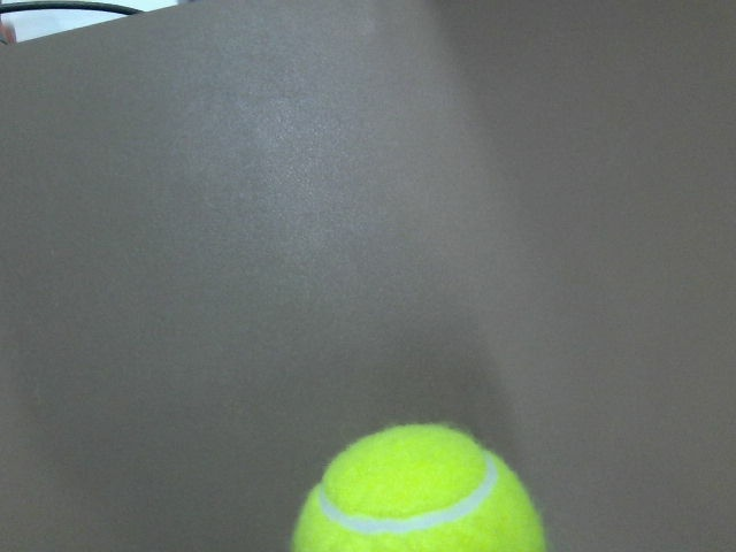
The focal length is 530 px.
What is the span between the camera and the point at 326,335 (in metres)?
0.20

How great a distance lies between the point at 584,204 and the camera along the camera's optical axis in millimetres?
220

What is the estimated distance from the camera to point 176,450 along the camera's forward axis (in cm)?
18.7

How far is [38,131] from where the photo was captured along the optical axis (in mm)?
208

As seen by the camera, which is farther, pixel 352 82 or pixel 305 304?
pixel 352 82

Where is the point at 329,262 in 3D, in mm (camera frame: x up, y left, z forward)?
(4, 15, 206)

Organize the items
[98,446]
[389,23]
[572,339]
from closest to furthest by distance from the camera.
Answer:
[98,446], [572,339], [389,23]

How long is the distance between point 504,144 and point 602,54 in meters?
0.07

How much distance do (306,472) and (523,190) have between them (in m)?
0.14

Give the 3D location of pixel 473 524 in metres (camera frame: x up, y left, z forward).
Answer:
(-0.062, -0.026, 0.131)

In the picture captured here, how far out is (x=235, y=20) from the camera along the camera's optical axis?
22.5 centimetres

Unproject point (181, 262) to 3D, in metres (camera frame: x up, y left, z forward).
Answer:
(0.004, 0.071, 0.201)

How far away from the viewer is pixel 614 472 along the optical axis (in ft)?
0.65

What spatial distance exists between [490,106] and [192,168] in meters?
0.13

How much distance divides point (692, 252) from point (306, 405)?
16.9cm

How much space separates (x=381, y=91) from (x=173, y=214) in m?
0.10

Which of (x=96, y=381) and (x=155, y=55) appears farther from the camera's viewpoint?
(x=155, y=55)

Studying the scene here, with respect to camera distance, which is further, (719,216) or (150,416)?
(719,216)

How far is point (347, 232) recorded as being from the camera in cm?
20.9

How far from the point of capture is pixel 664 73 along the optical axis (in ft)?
0.78

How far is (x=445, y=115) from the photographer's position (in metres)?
0.22

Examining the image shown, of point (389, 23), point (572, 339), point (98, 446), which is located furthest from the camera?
point (389, 23)

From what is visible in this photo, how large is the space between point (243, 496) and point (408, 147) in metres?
0.15
